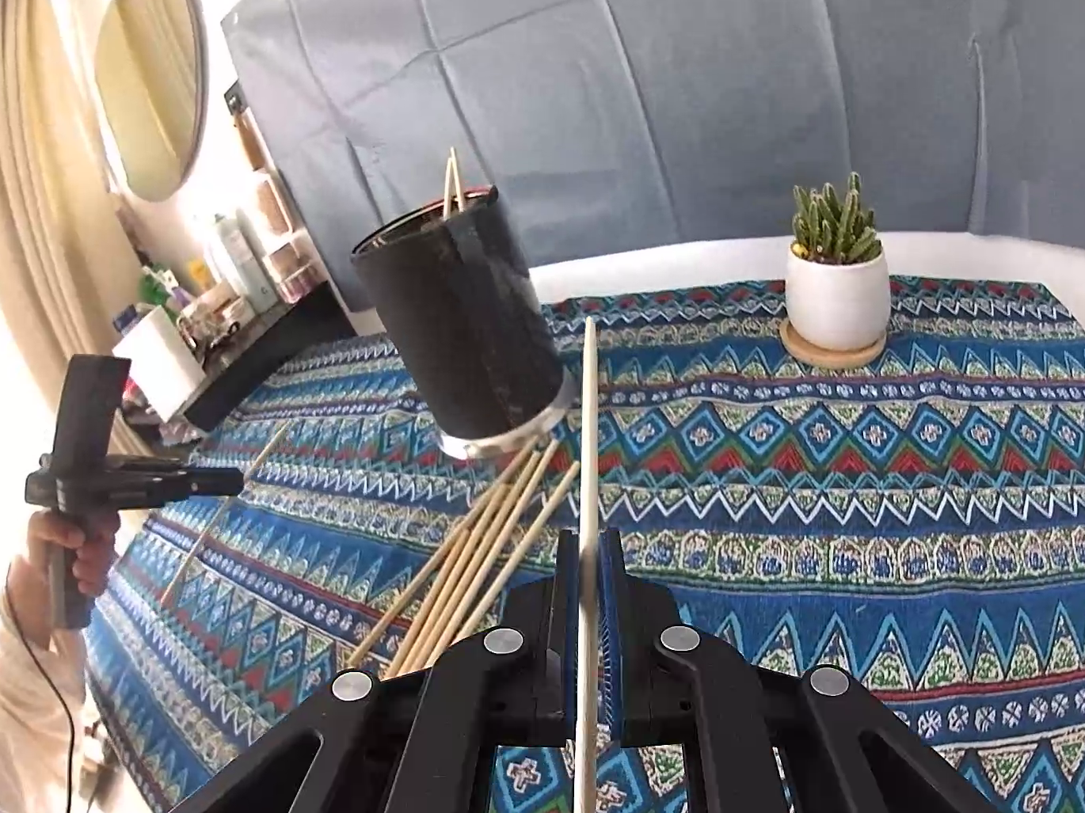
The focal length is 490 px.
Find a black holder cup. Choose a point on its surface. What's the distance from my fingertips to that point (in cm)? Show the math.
Where the fingertips would meet: at (581, 559), depth ≈ 12.9 cm
Black holder cup: at (449, 285), depth ≈ 27.2 cm
Ahead = object depth - fingertip depth = 27.2 - 12.9 = 14.3 cm
Right of the fingertips ≈ -7.6 cm
Down from the fingertips ≈ -11.8 cm
Distance = sqrt(ahead^2 + right^2 + down^2) = sqrt(14.3^2 + (-7.6)^2 + (-11.8)^2) = 20.0 cm
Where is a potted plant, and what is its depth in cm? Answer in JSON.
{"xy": [836, 267], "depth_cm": 25.9}
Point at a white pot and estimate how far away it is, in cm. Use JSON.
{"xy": [836, 306], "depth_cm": 27.5}
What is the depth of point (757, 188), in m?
0.438
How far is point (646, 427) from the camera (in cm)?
30.9
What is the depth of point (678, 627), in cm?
8.1
